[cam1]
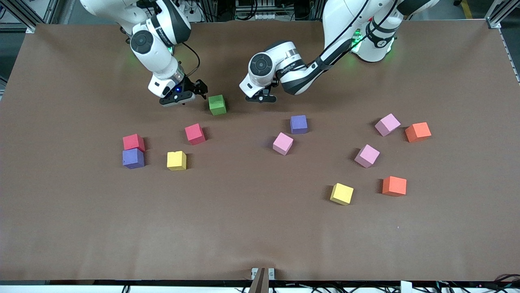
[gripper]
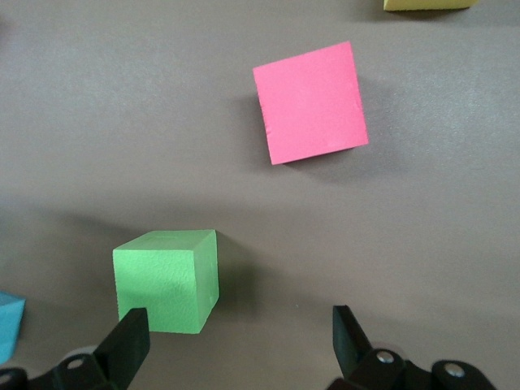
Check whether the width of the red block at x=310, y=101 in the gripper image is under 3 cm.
No
